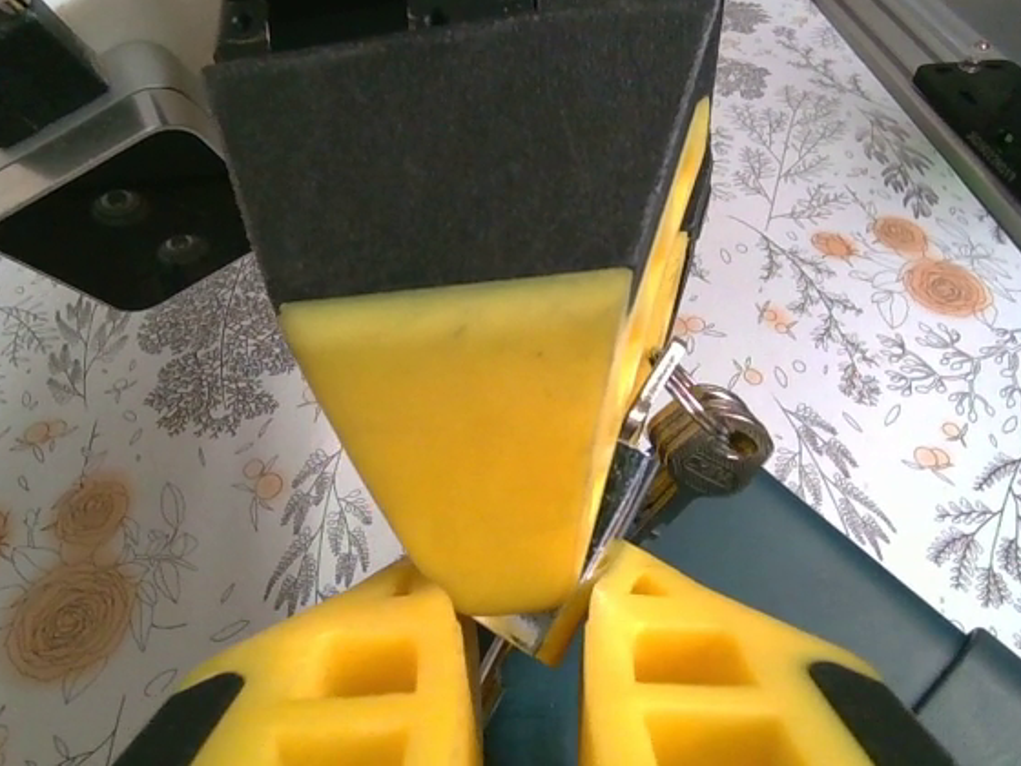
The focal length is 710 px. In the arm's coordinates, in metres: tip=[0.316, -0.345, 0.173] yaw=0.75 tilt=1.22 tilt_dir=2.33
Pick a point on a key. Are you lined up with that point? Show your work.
Key: at (527, 631)
Where the gripper would land if it went straight down: (524, 589)
Offset right in the picture: about 0.000 m
Offset up in the picture: about -0.010 m
Picture right, in the arm's axes = (cos(yaw), sin(yaw)) = (cos(0.75), sin(0.75)) = (0.732, 0.682)
Picture up, in the arm's axes = (-sin(yaw), cos(yaw)) = (-0.682, 0.732)
Move = offset right * picture right + offset up * picture up = 0.000 * (0.732, 0.682) + (-0.010) * (-0.682, 0.732) = (0.007, -0.007) m
Target = tip + move = (0.316, -0.345) + (0.007, -0.007) = (0.323, -0.352) m
Distance to move = sqrt(0.007^2 + (-0.007)^2) = 0.010 m
Lined up (within 0.02 m)? 0.010 < 0.02, so yes
